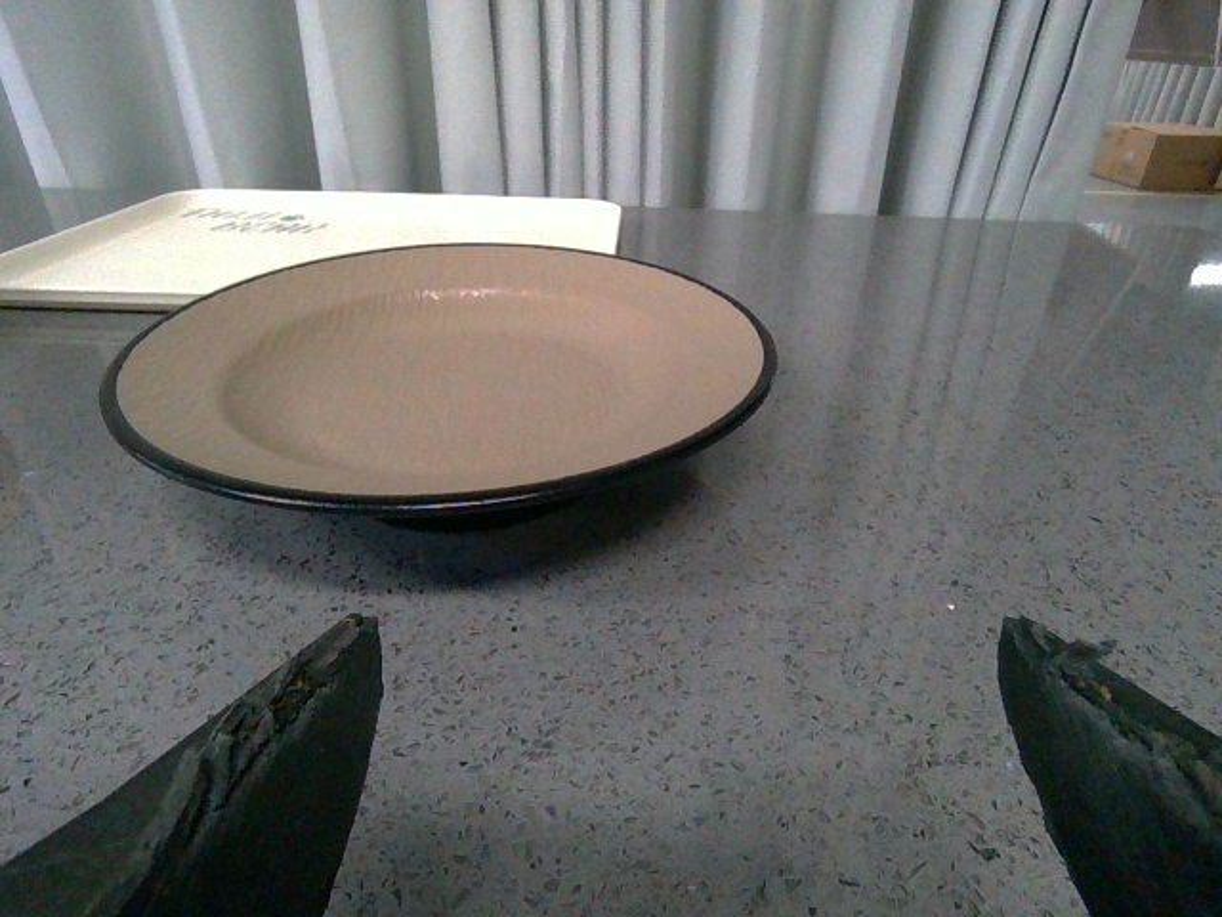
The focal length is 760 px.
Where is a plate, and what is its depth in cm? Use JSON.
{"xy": [422, 383], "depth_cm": 30.0}
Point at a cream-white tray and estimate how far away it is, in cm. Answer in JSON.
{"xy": [176, 247], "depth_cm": 54.4}
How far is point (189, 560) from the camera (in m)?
0.23
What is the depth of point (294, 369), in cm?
28.5
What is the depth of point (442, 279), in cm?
34.0
